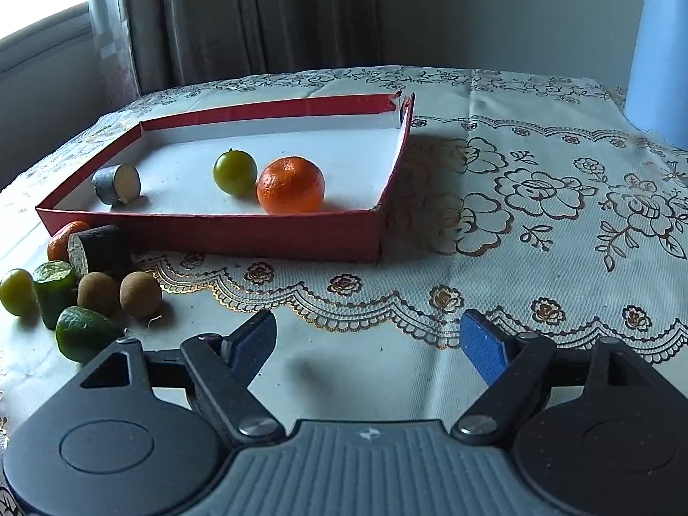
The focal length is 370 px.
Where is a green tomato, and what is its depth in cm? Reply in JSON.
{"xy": [235, 172], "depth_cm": 26.5}
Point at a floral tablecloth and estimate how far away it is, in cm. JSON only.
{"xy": [546, 204], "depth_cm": 24.0}
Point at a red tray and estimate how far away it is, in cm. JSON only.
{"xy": [213, 233], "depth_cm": 20.8}
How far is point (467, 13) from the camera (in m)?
0.997
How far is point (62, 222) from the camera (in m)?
0.235
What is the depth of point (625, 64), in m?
0.772
